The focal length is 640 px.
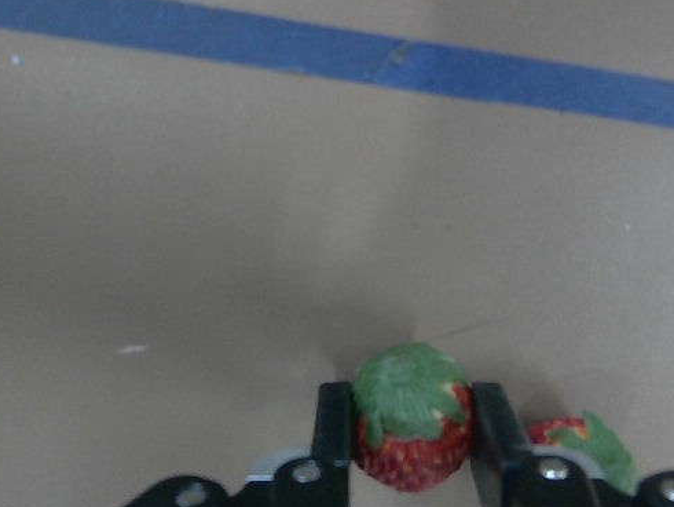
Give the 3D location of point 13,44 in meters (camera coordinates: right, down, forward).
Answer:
(-0.061, -0.039, 0.125)

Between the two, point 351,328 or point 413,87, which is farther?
point 351,328

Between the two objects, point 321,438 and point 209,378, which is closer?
point 321,438

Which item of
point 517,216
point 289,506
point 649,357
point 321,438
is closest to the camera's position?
point 289,506

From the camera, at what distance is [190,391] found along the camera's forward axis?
0.529ft

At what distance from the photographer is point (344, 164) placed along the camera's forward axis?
14.0cm

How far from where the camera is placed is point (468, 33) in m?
0.130

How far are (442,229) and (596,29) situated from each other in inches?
2.08

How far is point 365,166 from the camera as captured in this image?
14.0 centimetres

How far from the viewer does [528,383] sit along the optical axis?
0.170 m

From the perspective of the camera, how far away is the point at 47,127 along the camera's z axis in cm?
13.1

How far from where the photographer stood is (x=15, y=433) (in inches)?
6.37

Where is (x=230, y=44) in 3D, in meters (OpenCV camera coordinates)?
(-0.021, -0.041, 0.128)

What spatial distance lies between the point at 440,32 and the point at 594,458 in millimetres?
106

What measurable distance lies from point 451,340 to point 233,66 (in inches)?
3.29

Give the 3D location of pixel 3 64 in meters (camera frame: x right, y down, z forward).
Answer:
(-0.063, -0.036, 0.126)

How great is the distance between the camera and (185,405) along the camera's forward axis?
0.535 ft

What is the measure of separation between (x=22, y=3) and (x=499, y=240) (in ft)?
0.358

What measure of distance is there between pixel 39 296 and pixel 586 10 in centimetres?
13.3

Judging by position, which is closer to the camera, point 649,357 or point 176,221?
point 176,221

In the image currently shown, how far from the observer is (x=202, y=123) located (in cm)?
13.4

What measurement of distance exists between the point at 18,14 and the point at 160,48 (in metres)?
0.026

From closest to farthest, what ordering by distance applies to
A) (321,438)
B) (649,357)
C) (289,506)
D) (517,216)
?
1. (289,506)
2. (321,438)
3. (517,216)
4. (649,357)
